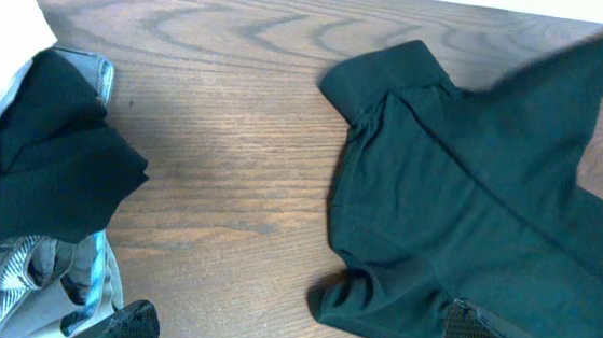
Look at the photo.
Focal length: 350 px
1. For the fingertips to meet the white garment @ <4, 32>, what sideways, vertical and forward/back shift is required?
left by 18.6 cm, up by 6.7 cm and forward by 16.8 cm
2. In a straight line, how far is the fabric @ <62, 167> from the fingertips?
about 20.5 cm
